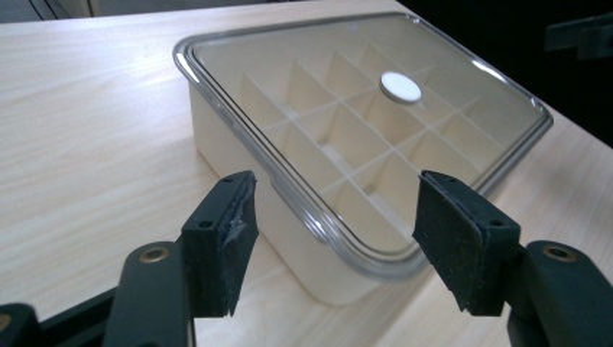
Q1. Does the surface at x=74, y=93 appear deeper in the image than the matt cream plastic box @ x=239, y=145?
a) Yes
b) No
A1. a

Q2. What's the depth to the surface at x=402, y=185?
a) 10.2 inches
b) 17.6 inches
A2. a

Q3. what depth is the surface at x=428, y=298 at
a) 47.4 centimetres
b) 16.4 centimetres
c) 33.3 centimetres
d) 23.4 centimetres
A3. d

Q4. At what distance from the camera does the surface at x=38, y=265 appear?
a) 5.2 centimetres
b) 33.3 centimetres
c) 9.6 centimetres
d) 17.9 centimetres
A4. d

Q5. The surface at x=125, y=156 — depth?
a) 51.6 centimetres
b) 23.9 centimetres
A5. b

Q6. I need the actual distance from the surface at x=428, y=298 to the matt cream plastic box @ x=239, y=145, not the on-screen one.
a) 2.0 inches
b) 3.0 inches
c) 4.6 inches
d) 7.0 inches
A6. d

